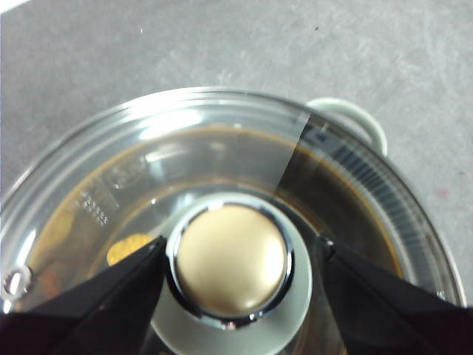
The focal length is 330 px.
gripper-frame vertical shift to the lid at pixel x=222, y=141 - up: 15 millimeters
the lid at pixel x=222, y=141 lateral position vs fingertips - left: 13 millimeters
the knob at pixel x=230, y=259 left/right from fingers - left: 4 millimeters
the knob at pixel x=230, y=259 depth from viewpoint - 120 millimeters
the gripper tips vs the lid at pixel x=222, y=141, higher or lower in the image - lower
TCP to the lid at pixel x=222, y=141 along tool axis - 108 millimeters
